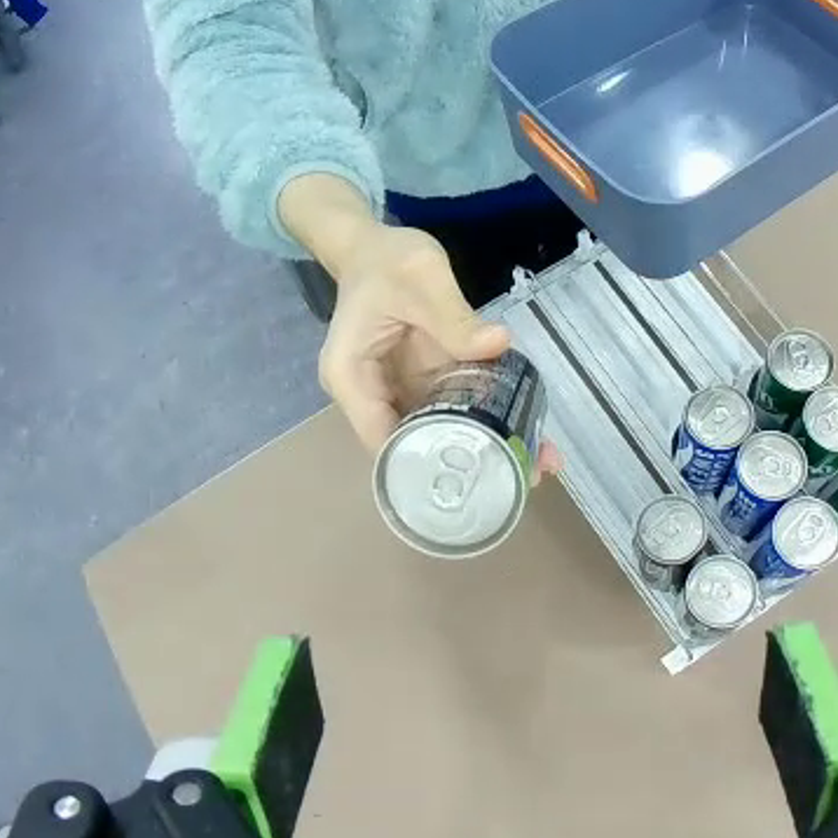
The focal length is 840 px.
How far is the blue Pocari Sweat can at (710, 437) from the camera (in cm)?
60.8
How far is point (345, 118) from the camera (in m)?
0.473
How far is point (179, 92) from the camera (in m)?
0.503
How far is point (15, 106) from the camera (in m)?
2.251
